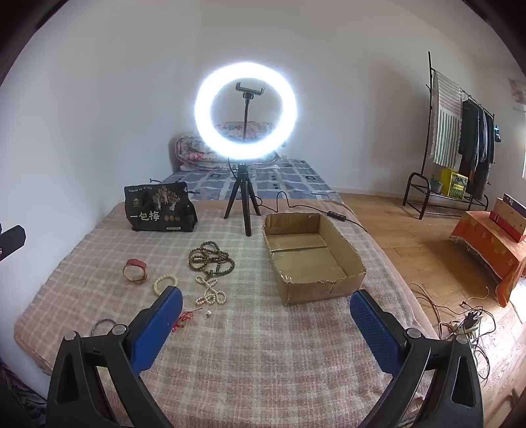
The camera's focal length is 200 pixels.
The breadth of the cardboard box at (315, 262) is about 18.2cm.
Of the pair the cardboard box at (315, 262) and the black tripod, the one farther out is the black tripod.
The black printed bag appears at a camera distance of 55.2cm.
